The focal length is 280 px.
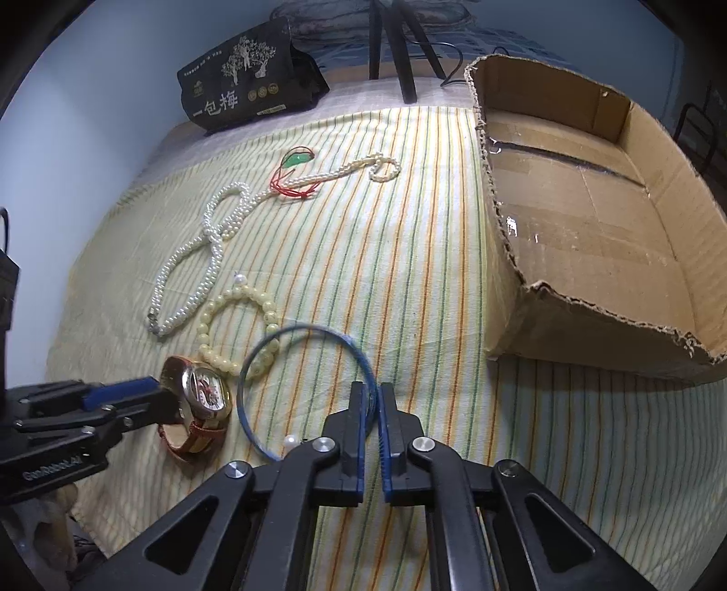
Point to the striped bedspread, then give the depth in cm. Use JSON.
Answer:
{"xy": [409, 236], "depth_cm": 15.0}

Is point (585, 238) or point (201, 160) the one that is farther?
point (201, 160)

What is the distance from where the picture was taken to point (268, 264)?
165mm

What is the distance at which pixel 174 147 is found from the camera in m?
0.379

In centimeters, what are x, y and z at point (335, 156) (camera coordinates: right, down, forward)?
(-2.5, -13.1, 20.3)

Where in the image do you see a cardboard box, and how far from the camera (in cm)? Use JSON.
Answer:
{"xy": [591, 236], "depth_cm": 12.0}

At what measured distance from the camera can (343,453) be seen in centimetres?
7.3

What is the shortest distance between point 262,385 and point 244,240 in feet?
0.360

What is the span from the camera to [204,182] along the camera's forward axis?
0.812 ft

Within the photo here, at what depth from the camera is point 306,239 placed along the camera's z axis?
166 millimetres

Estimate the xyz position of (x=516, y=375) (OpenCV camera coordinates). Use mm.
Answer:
(66, 26, 107)

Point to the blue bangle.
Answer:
[300, 336]

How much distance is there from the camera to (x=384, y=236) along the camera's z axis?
154mm

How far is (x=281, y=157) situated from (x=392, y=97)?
0.514 ft

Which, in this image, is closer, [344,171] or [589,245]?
[589,245]

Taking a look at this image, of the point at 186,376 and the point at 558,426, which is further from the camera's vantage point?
the point at 186,376

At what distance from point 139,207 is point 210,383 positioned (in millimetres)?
350

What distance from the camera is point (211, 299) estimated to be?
6.55 inches

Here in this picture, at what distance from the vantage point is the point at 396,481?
0.064 meters

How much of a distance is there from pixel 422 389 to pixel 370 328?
0.038 meters
